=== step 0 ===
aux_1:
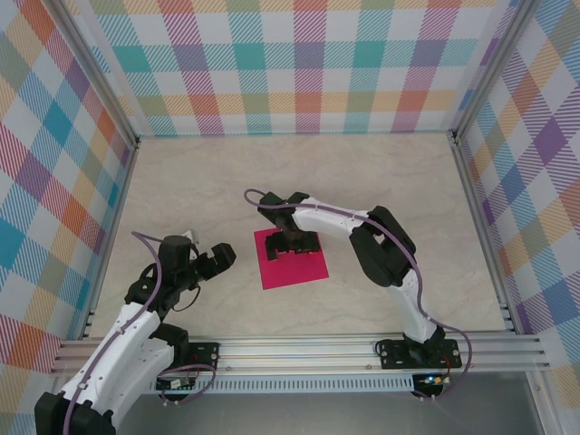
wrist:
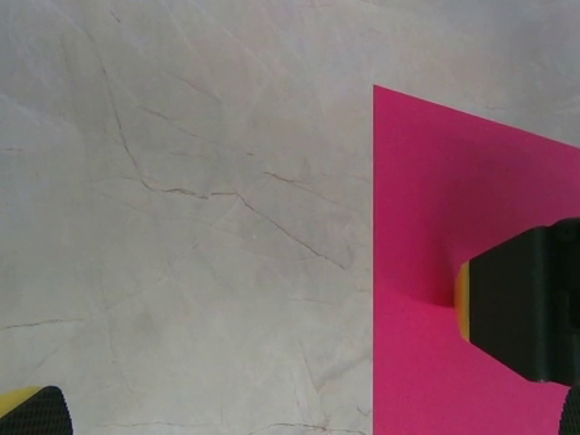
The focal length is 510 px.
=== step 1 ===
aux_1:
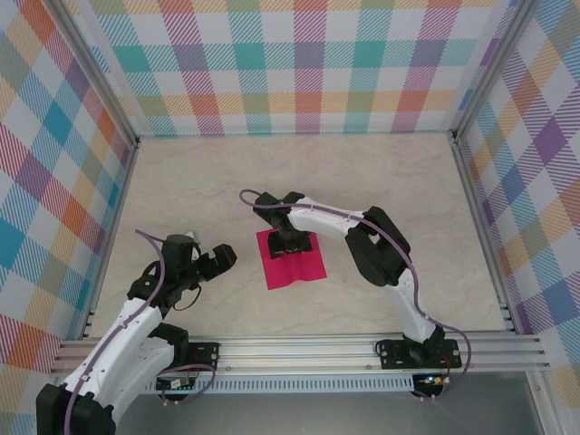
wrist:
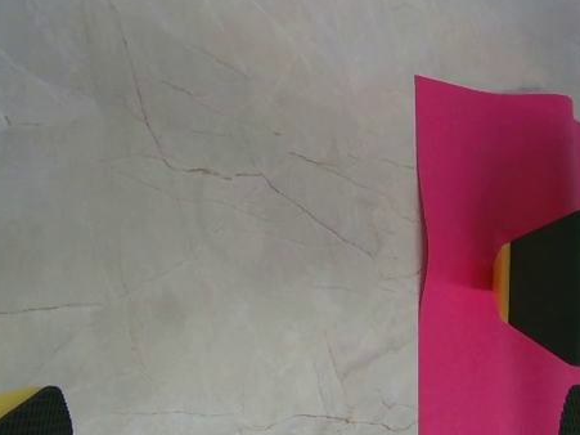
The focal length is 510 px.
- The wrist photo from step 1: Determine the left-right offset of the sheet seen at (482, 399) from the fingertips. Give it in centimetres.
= right 8.4
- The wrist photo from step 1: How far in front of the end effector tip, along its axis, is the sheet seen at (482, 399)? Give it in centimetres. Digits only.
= 11.3
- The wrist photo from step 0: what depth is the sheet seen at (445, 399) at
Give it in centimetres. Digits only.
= 24.9
